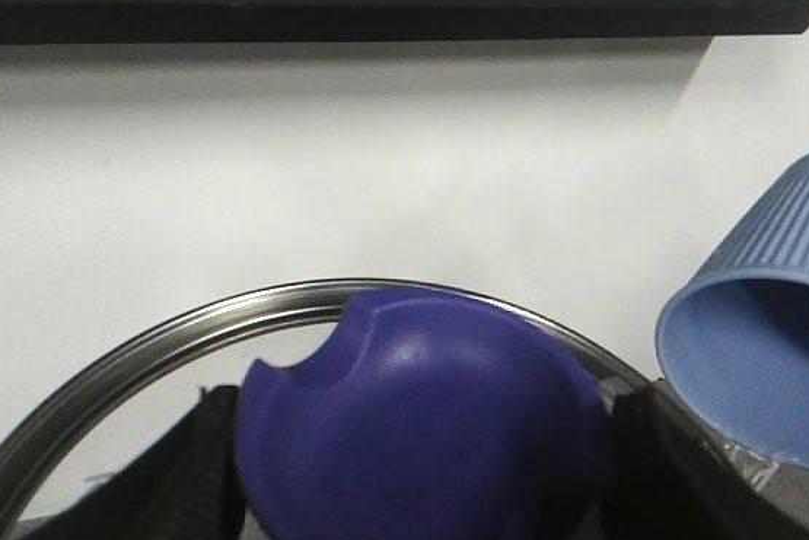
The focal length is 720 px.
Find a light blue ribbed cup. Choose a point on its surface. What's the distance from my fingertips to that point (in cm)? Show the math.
Where the fingertips would meet: at (429, 441), depth ≈ 11.6 cm
Light blue ribbed cup: at (779, 337), depth ≈ 27.2 cm
Ahead = object depth - fingertip depth = 27.2 - 11.6 = 15.6 cm
Right of the fingertips ≈ 13.1 cm
Down from the fingertips ≈ 0.5 cm
Total distance = √(ahead² + right² + down²) = √(15.6² + 13.1² + 0.5²) = 20.4 cm
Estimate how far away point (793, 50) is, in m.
0.501
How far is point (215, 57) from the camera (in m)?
0.358
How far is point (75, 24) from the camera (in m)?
0.270
